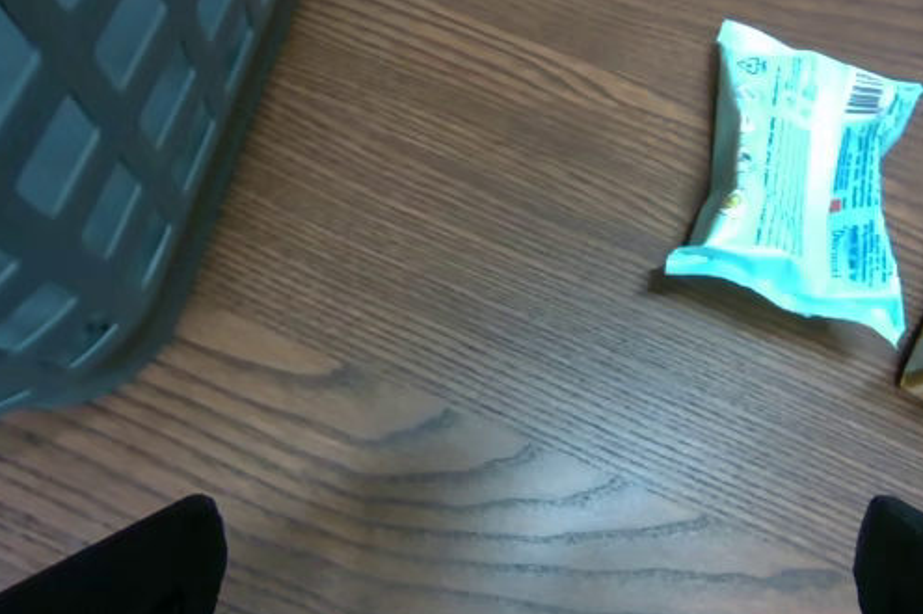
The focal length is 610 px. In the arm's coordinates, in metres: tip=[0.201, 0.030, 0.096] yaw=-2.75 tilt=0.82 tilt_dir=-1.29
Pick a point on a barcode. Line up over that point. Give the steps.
Barcode: at (866, 99)
Going straight down, the gripper lands at: (486, 536)
Offset right in the picture ≈ 0.144 m
Offset up in the picture ≈ 0.166 m
Picture right, in the arm's axes = (cos(yaw), sin(yaw)) = (cos(-2.75), sin(-2.75)) = (-0.924, -0.382)
Picture up, in the arm's axes = (-sin(yaw), cos(yaw)) = (0.382, -0.924)
Move = offset right × picture right + offset up × picture up = 0.144 × (-0.924, -0.382) + 0.166 × (0.382, -0.924) = (-0.070, -0.208) m
Target = tip + move = (0.201, 0.030) + (-0.070, -0.208) = (0.131, -0.178) m
Length of the move = √((-0.070)² + (-0.208)²) = 0.219 m
Lined up before moving (within 0.02 m)? 0.219 ≥ 0.02, so no
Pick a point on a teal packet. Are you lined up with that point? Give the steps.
Teal packet: at (791, 231)
Going straight down, the gripper lands at: (486, 536)
Offset right in the picture ≈ 0.103 m
Offset up in the picture ≈ 0.102 m
Picture right, in the arm's axes = (cos(yaw), sin(yaw)) = (cos(-2.75), sin(-2.75)) = (-0.924, -0.382)
Picture up, in the arm's axes = (-sin(yaw), cos(yaw)) = (0.382, -0.924)
Move = offset right × picture right + offset up × picture up = 0.103 × (-0.924, -0.382) + 0.102 × (0.382, -0.924) = (-0.056, -0.134) m
Target = tip + move = (0.201, 0.030) + (-0.056, -0.134) = (0.145, -0.104) m
Length of the move = √((-0.056)² + (-0.134)²) = 0.145 m
Lined up (within 0.02 m)? 0.145 ≥ 0.02, so no
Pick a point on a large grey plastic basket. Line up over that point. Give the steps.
Large grey plastic basket: at (101, 75)
Going straight down, the gripper lands at: (486, 536)
Offset right in the picture ≈ -0.089 m
Offset up in the picture ≈ 0.089 m
Picture right, in the arm's axes = (cos(yaw), sin(yaw)) = (cos(-2.75), sin(-2.75)) = (-0.924, -0.382)
Picture up, in the arm's axes = (-sin(yaw), cos(yaw)) = (0.382, -0.924)
Move = offset right × picture right + offset up × picture up = -0.089 × (-0.924, -0.382) + 0.089 × (0.382, -0.924) = (0.116, -0.048) m
Target = tip + move = (0.201, 0.030) + (0.116, -0.048) = (0.317, -0.018) m
Length of the move = √(0.116² + (-0.048)²) = 0.126 m
Lined up before moving (within 0.02 m)? 0.126 ≥ 0.02, so no
